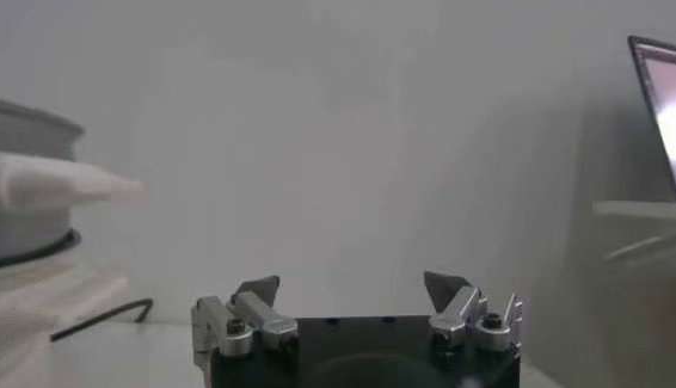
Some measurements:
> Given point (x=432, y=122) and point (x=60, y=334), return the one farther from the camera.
point (x=432, y=122)
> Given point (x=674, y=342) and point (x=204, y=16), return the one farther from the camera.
point (x=674, y=342)
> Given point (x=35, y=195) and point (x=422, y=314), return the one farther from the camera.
point (x=422, y=314)
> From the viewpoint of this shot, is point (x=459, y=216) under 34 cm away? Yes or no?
no
